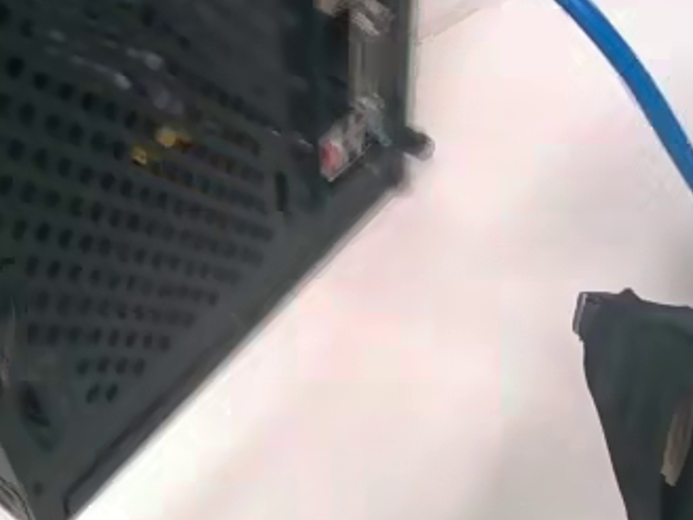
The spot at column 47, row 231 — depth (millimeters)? 168 millimeters
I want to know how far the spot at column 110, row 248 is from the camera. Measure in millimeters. 189 millimeters
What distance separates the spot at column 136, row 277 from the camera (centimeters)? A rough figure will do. 20 centimeters
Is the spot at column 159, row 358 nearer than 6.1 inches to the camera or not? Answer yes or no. No
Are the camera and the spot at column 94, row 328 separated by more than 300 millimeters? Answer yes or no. No
